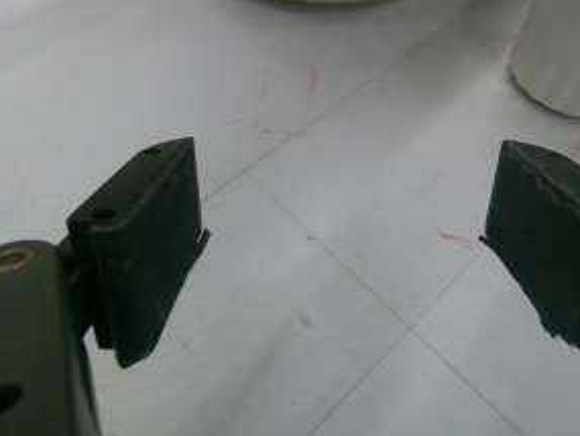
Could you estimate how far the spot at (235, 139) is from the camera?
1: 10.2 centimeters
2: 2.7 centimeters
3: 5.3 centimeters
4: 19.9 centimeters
4
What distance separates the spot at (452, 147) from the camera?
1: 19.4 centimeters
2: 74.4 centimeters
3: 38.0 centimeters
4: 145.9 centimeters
1
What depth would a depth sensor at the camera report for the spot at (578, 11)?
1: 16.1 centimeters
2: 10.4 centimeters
1
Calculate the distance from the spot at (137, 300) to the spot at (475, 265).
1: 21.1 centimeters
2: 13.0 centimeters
2
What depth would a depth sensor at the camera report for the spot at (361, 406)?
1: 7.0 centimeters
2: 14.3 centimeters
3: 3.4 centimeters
2
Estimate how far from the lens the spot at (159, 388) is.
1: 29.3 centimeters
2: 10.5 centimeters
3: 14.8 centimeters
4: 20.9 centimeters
3
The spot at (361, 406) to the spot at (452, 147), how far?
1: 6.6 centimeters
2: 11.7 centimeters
2
